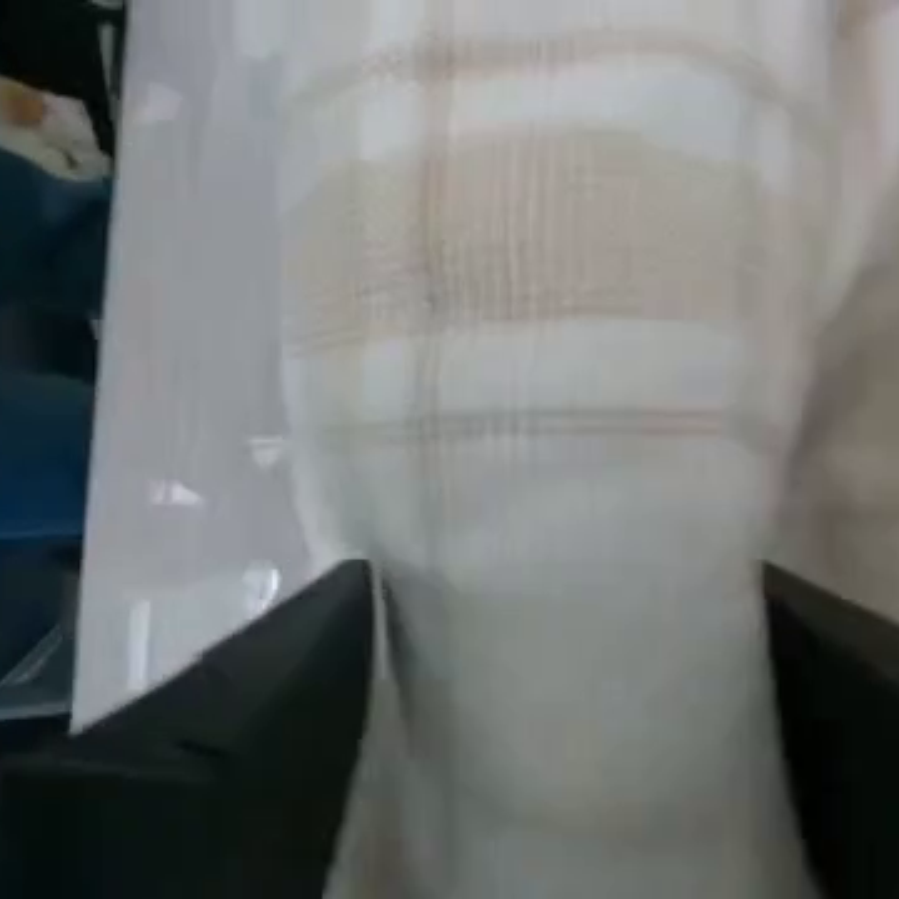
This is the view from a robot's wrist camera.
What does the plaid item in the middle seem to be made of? Soft woven cloth
my fingertips and the point at (533, 375), less than 70 mm apart? (Y/N) Y
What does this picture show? It is a blurry close-up of pale plaid fabric between two dark gripper fingers, above a glossy white surface.
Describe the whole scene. A white cloth with a beige and pinkish plaid pattern fills the middle of the view, with a dark gripper finger on each side of its lower part. To the left is a shiny white surface with bright reflections. Past its edge is a dark area with some blue and a small pale patterned item.
